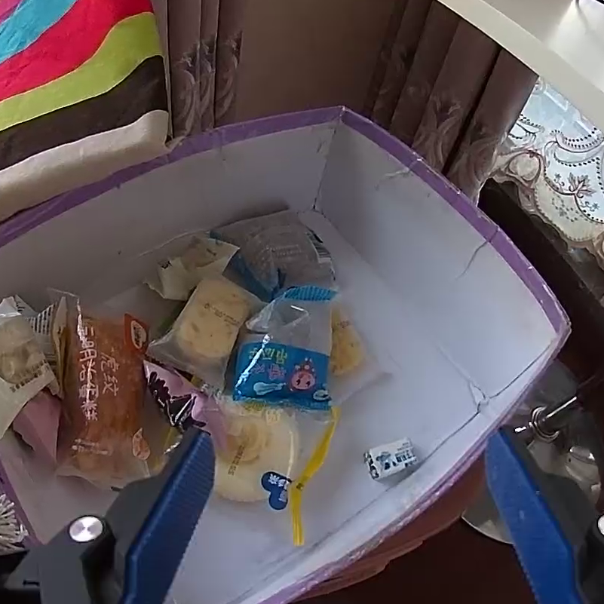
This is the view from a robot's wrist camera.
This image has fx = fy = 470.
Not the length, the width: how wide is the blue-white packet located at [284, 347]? 6.1 cm, roughly.
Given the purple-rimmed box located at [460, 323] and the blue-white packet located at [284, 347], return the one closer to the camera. The blue-white packet is the nearer one.
